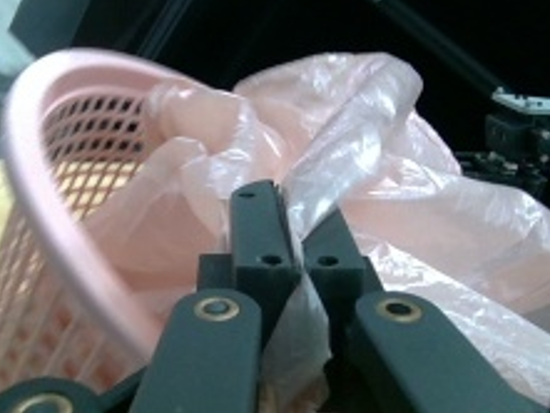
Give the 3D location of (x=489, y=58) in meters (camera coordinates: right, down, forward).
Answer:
(0.483, -0.334, 1.274)

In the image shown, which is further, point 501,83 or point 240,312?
point 501,83

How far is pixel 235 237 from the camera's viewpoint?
0.097m

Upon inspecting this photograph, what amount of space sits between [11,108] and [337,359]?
145 mm

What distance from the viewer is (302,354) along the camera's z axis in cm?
8.5

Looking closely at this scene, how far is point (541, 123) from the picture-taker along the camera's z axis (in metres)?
0.418

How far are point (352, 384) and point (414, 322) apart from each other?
15 millimetres

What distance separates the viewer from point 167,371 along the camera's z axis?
62 millimetres

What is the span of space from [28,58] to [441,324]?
2.573 m

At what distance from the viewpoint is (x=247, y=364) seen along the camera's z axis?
0.209 ft

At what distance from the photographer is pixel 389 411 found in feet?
0.214

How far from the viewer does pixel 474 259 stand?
16.1cm

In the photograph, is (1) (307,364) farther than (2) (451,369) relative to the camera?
Yes

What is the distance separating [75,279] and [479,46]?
131.4 cm

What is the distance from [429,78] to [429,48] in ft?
0.226

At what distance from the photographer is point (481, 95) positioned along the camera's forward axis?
1.274 metres

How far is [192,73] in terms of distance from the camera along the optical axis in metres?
1.724

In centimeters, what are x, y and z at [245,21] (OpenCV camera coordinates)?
(-9.3, -55.9, 166.4)

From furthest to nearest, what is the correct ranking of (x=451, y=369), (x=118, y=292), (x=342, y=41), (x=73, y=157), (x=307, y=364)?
(x=342, y=41)
(x=73, y=157)
(x=118, y=292)
(x=307, y=364)
(x=451, y=369)

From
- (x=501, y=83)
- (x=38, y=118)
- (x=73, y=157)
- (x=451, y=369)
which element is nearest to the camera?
(x=451, y=369)

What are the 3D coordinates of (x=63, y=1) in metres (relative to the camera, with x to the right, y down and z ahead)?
(-0.758, -0.732, 1.921)

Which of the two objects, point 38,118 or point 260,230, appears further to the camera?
point 38,118

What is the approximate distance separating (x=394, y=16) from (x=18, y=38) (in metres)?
1.567
